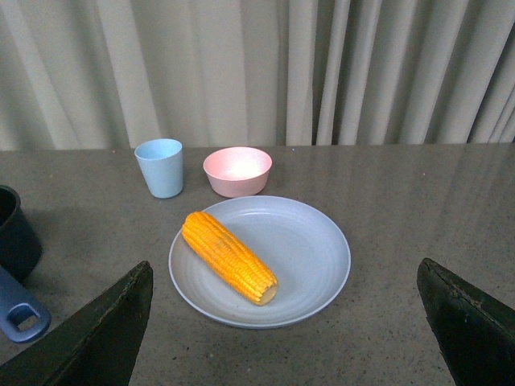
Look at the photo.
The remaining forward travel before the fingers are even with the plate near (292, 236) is 293 mm.
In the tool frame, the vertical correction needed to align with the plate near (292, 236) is 209 mm down.
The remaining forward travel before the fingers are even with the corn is 209 mm.
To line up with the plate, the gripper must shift right.
